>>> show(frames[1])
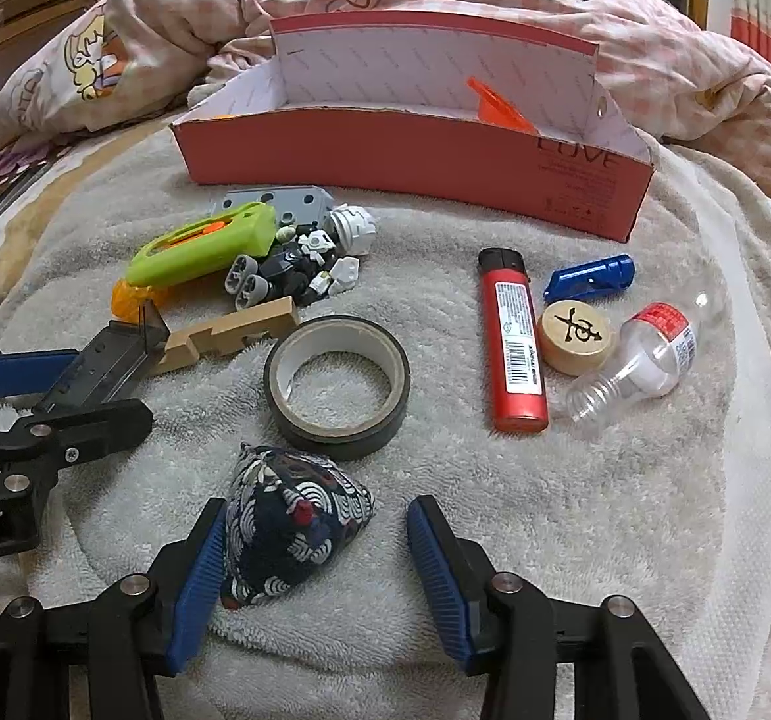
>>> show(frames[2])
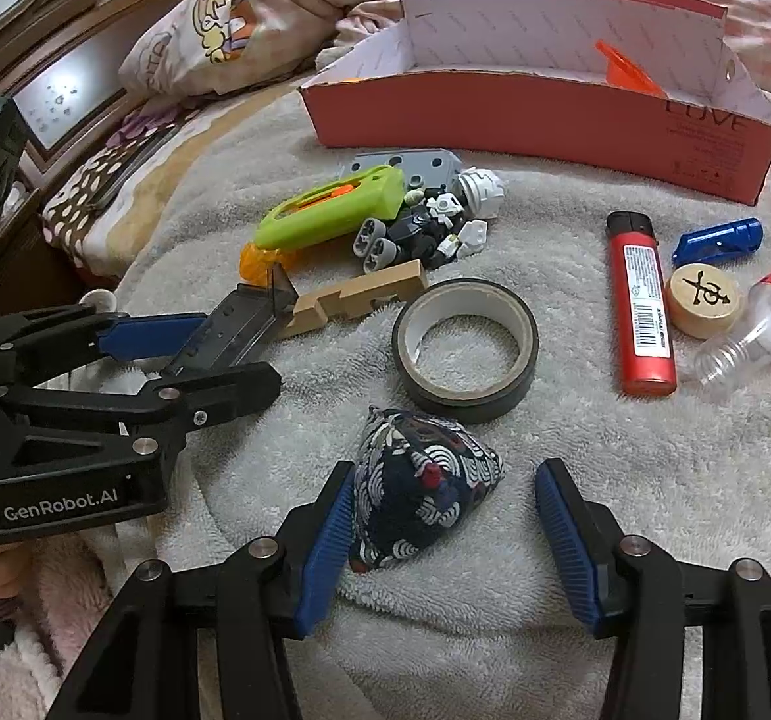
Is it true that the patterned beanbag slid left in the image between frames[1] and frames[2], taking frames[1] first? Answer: no
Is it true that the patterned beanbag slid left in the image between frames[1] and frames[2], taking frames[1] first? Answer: no
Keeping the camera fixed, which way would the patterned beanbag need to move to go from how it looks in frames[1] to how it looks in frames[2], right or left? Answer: right
